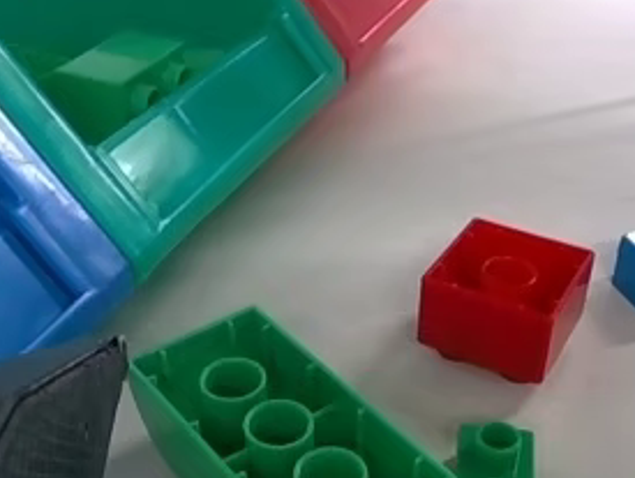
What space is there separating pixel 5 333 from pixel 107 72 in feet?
0.306

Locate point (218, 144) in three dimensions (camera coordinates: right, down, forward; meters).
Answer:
(-0.024, -0.023, 0.231)

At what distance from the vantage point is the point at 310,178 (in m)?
0.292

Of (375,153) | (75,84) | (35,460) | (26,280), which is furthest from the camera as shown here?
(375,153)

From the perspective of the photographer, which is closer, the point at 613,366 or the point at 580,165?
the point at 613,366

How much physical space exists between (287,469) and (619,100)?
0.231m

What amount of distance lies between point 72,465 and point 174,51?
7.17 inches

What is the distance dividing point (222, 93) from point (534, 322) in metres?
0.100

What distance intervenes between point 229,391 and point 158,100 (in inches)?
3.59

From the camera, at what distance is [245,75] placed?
250 millimetres

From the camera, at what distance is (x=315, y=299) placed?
239 mm

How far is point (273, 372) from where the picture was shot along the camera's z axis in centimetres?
18.6

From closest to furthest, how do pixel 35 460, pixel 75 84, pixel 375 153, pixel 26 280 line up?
1. pixel 35 460
2. pixel 26 280
3. pixel 75 84
4. pixel 375 153

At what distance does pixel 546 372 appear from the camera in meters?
0.205

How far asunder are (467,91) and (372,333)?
0.492 ft

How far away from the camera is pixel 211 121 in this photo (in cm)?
23.2

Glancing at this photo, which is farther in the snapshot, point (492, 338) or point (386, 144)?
point (386, 144)

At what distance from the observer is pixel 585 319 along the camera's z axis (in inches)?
8.99

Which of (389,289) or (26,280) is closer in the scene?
(26,280)

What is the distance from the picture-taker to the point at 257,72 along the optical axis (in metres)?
0.253

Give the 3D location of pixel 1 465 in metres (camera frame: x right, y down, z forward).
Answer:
(-0.024, 0.017, 0.069)

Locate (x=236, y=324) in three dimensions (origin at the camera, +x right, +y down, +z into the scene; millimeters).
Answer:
(-17, 18, 193)

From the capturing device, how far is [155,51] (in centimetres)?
25.1
